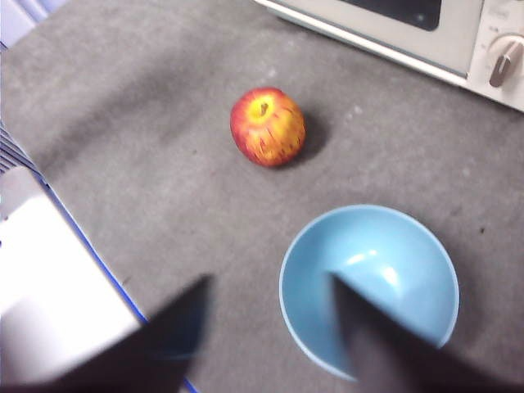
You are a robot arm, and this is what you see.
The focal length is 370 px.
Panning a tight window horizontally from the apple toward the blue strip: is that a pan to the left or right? left
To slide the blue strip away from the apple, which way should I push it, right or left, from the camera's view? left
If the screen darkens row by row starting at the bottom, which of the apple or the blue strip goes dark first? the blue strip
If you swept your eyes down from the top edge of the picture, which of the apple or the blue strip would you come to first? the apple
